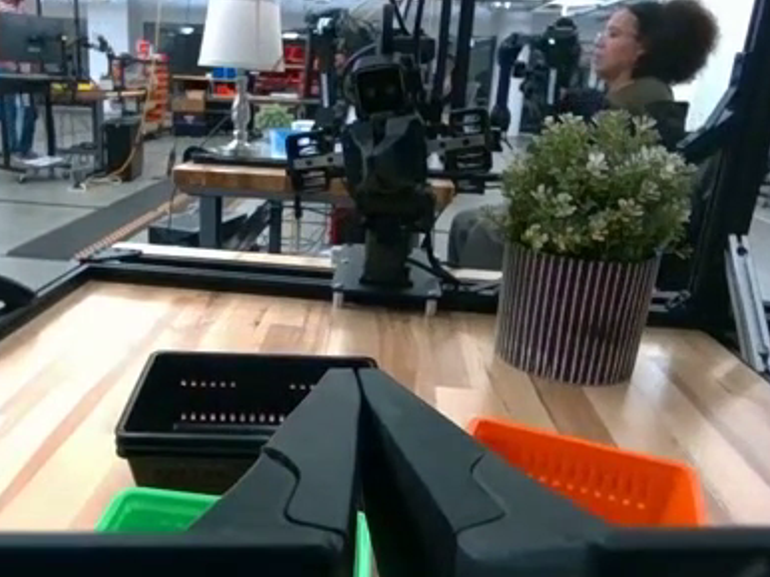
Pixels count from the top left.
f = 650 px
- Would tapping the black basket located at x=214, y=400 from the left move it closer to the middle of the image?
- Yes.
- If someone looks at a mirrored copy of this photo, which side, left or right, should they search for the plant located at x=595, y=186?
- Left.
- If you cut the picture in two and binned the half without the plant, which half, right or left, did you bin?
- Left.
